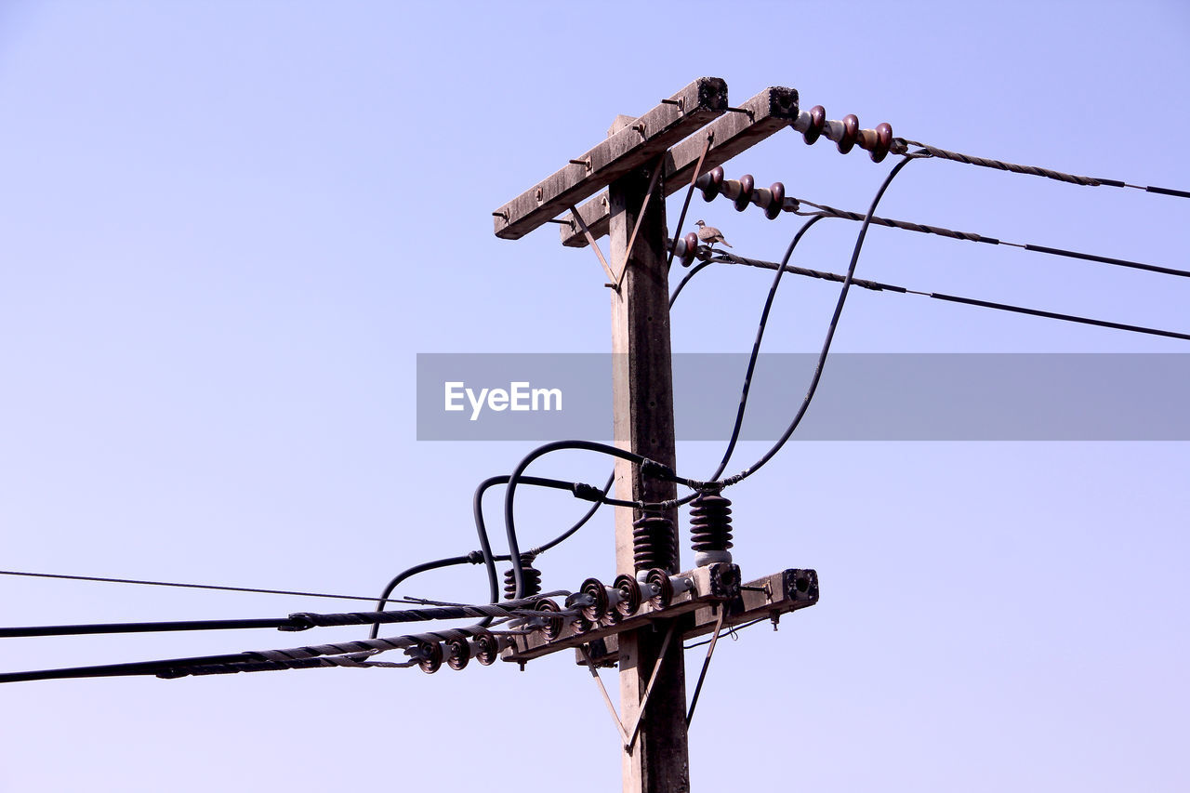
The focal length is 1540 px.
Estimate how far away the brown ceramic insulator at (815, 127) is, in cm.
842.2
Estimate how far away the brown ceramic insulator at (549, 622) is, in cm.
787.9
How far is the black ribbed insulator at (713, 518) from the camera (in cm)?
775.0
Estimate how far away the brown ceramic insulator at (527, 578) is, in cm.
850.8
